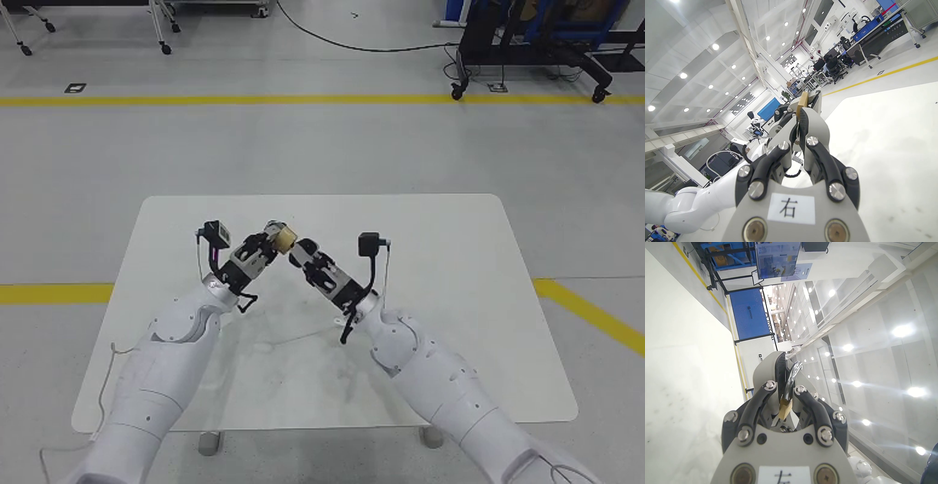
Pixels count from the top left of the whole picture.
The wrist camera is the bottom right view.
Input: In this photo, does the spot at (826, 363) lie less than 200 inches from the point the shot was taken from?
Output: no
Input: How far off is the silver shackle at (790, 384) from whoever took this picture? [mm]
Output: about 114 millimeters
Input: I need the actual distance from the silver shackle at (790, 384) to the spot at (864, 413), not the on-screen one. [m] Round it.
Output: about 6.07 meters
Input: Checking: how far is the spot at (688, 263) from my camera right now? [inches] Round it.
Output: about 54 inches
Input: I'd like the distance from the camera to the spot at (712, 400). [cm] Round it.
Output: about 33 centimeters
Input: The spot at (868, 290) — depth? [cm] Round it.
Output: about 362 centimeters
